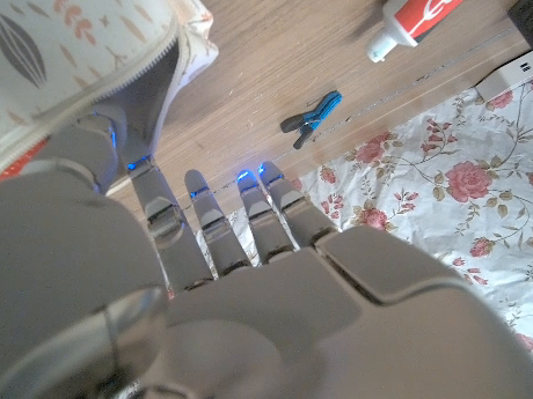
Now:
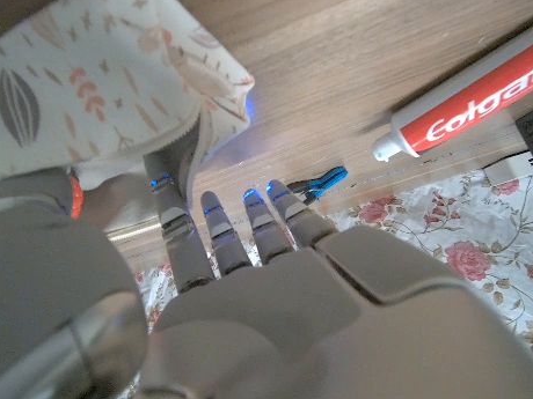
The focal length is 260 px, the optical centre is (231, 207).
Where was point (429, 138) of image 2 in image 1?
[427, 17]
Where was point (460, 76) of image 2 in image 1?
out of view
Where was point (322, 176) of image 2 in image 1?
[316, 106]
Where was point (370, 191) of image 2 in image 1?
[365, 127]
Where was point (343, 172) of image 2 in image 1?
[337, 97]
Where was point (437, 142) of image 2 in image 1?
[435, 22]
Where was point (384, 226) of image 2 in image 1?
[382, 163]
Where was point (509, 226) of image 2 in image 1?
[506, 138]
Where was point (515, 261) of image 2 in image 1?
[515, 172]
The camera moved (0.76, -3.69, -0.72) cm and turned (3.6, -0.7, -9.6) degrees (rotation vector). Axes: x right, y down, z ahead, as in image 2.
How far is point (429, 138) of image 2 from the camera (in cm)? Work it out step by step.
Same point in image 1: (427, 17)
Lens distortion: small, but non-square pixels can throw off triangulation
Depth: about 18.4 cm
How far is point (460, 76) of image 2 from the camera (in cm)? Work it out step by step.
Same point in image 1: out of view, so can't triangulate
Depth: about 16.8 cm
